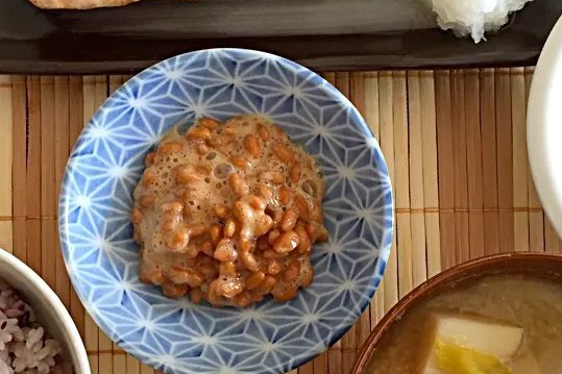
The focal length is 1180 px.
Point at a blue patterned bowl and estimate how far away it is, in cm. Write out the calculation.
Location: (205, 324)
Opposite edges: (99, 324), (352, 105)
Apparent size = √((352 - 99)² + (324 - 105)²) = 335 px
Physical size ≈ 11.8 cm
Distance = focal length × physical size / apparent size = 1180 × 11.8 / 335 = 41.6 cm
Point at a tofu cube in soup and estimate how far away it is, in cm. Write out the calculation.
Location: (468, 354)
Opposite edges: (421, 354), (513, 354)
Apparent size = 513 - 421 = 92 px
Physical size ≈ 3.0 cm
Distance = focal length × physical size / apparent size = 1180 × 3.0 / 92 = 38.5 cm
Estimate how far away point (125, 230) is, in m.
0.427
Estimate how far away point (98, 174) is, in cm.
41.8
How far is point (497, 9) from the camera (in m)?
0.418
